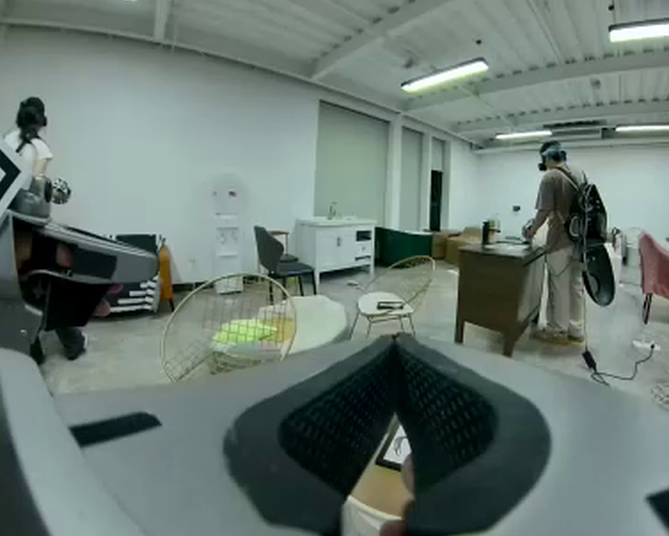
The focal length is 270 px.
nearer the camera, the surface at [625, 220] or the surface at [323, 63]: surface at [323, 63]
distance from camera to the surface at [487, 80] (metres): 2.64
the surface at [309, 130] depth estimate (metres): 3.32
